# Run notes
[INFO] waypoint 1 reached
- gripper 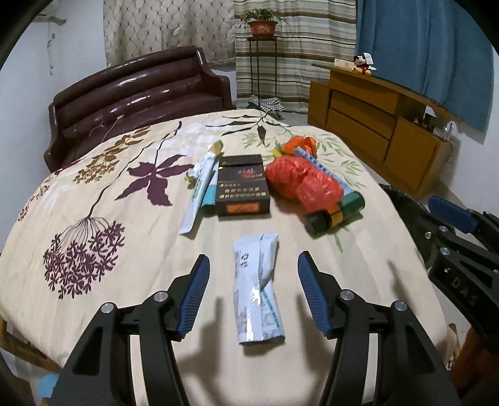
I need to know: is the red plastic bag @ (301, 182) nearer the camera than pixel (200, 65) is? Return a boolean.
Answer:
True
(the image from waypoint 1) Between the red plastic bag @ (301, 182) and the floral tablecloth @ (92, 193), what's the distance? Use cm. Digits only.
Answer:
32.1
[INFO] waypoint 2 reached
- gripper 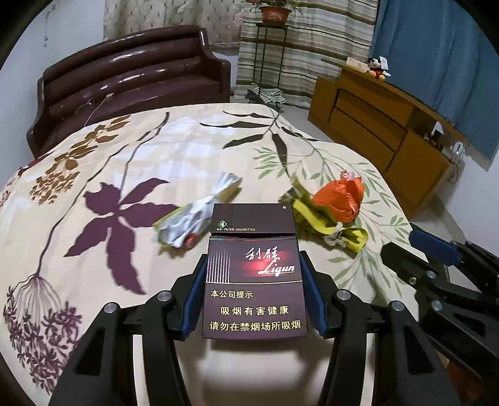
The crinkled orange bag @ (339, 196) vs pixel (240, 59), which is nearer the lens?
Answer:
crinkled orange bag @ (339, 196)
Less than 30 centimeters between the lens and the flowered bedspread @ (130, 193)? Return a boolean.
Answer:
True
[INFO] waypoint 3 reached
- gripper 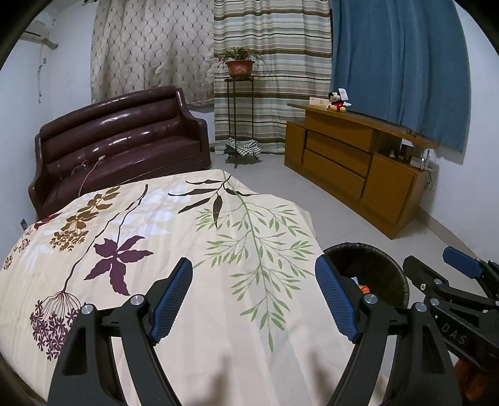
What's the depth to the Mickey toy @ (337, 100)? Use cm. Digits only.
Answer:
133.3
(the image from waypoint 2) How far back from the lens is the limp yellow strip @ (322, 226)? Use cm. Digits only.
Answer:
15.1
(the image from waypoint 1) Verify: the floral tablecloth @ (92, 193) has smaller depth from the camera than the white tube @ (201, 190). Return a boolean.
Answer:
False
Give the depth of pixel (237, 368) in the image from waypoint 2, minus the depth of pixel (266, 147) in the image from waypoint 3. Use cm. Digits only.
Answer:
-220.5
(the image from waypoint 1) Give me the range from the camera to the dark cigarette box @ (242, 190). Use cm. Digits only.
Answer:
19.9
